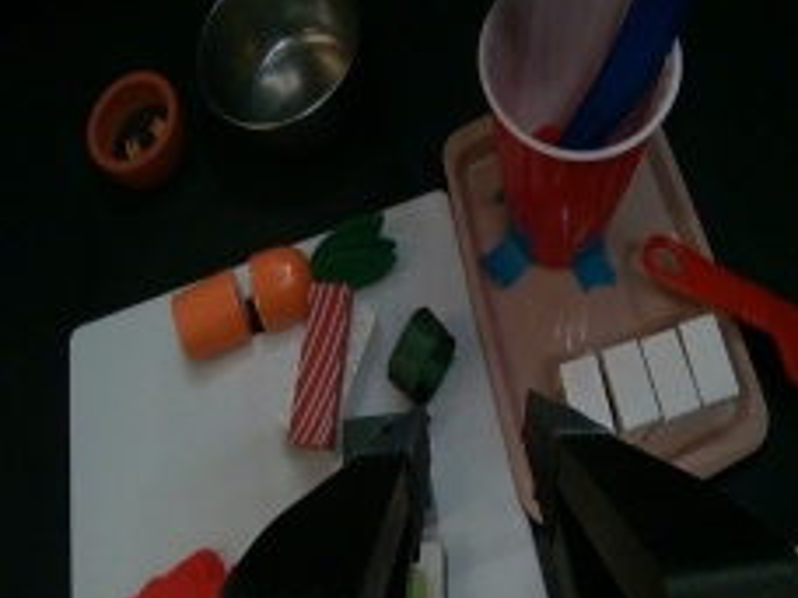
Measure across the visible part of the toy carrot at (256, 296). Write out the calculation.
True size ≈ 13.3 cm
Edges: (180, 327), (394, 242)
Size in pixels = √((394 - 180)² + (327 - 242)²) = 230 px
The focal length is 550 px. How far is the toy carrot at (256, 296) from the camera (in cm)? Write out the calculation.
Depth = focal length · true size / size in pixels = 550 · 13.3 / 230 = 31.8 cm
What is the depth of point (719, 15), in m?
0.405
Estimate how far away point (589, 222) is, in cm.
29.9
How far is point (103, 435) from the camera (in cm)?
34.0
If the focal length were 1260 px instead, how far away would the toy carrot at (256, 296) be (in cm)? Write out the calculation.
Depth = focal length · true size / size in pixels = 1260 · 13.3 / 230 = 72.9 cm
